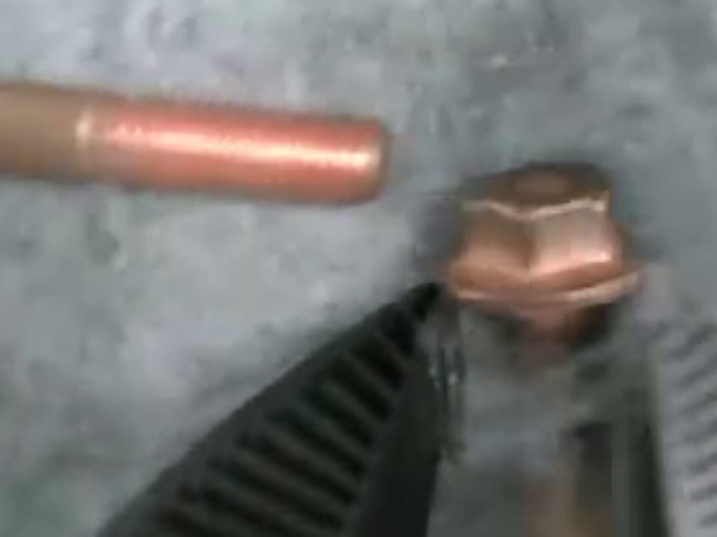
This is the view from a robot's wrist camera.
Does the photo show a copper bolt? yes
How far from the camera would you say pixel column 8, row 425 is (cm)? 13.9 centimeters
